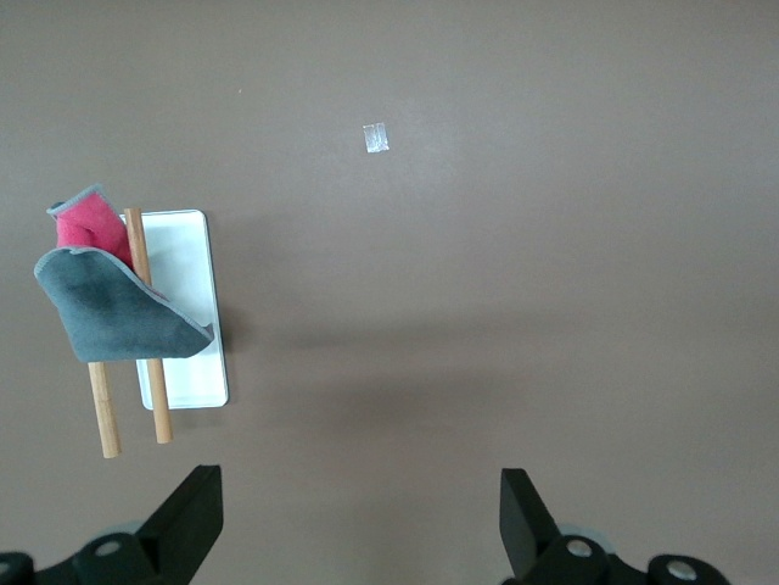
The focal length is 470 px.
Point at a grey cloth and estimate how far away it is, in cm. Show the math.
Location: (115, 317)
Edge pixels: (37, 263), (162, 356)
Apparent size = sqrt((162 - 37)^2 + (356 - 263)^2) = 156 px
Real size: about 13.5 cm
Distance = focal length * real size / apparent size = 470 * 13.5 / 156 = 40.7 cm
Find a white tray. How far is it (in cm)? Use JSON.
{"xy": [177, 234], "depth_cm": 55.6}
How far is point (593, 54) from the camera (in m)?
0.519
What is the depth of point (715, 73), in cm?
51.9
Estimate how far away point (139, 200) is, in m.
0.556
